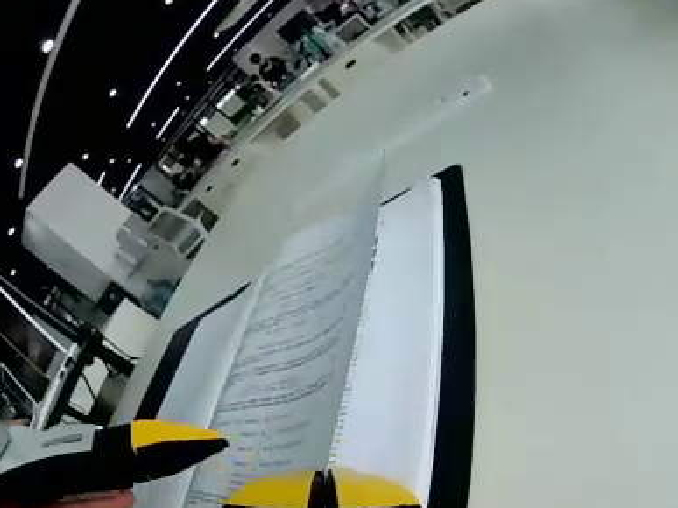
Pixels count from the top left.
Roughly how far is point (205, 452) from point (233, 445) in the actual scene, in millimetres? Roughly is fine.
Point (205, 452) and point (233, 445) are 58 millimeters apart.
What's the distance from my viewpoint to point (132, 228), in millimetres? Roughly is fine.
Point (132, 228) has a depth from the camera of 3442 millimeters.
Does point (612, 319) fall at a range of less than 200 millimeters from the camera?
Yes.
Can you tell me whether point (258, 93) or point (594, 109) is closer to the camera?
Point (258, 93) and point (594, 109) differ in depth, and the closer of them is point (594, 109).
